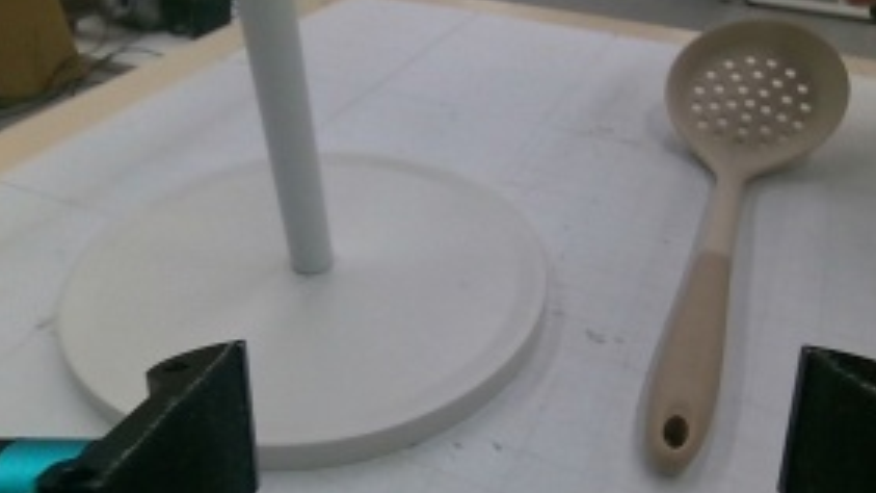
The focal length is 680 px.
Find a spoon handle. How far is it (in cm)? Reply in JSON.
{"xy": [678, 391], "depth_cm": 24.6}
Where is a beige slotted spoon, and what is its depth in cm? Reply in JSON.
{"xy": [755, 79], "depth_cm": 40.8}
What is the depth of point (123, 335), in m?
0.268
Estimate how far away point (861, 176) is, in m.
0.405
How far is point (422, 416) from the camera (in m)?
0.242
